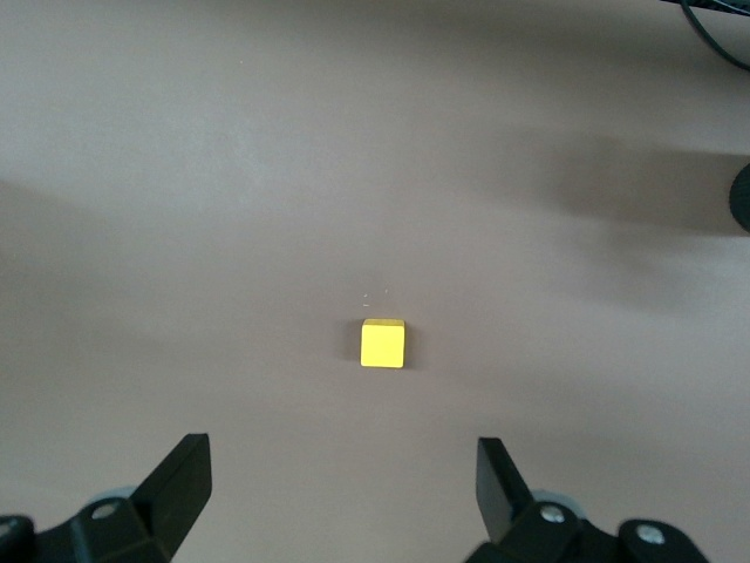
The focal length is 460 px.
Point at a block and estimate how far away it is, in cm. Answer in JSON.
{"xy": [382, 344], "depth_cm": 53.1}
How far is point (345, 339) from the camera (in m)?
0.583
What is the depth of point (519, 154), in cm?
54.8
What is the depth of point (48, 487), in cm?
62.9
